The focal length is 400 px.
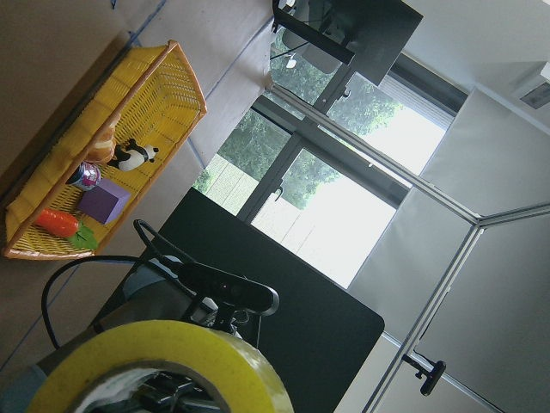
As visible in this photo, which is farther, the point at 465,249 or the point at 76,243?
the point at 465,249

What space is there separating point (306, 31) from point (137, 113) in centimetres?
70.1

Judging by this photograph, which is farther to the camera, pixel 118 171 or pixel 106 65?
pixel 118 171

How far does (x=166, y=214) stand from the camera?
4.439ft

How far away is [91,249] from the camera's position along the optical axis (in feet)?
2.591

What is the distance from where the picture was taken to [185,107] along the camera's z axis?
85.4 centimetres

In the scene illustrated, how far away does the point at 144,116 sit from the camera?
2.589 ft

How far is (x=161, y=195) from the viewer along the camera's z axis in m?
1.194

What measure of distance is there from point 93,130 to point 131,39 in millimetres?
159

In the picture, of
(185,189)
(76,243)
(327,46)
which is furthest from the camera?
(185,189)

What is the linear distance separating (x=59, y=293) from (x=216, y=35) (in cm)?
69.7

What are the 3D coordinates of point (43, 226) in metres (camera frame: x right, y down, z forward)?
(-0.391, 0.030, 0.673)

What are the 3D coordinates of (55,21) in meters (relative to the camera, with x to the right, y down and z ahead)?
(-0.262, -0.223, 0.474)

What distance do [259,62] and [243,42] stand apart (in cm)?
22.0

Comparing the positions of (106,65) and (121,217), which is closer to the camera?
(106,65)

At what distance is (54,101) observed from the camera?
1.820ft

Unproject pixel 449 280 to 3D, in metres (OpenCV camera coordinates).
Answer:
(0.654, 0.270, 1.499)

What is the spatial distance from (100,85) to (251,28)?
542 mm

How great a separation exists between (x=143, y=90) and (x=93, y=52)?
164 mm

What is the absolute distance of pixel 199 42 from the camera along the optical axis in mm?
832

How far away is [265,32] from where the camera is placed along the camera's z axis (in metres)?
1.147

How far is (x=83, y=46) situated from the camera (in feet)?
1.774

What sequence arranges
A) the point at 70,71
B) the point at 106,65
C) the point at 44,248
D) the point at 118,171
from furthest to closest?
the point at 118,171
the point at 44,248
the point at 106,65
the point at 70,71
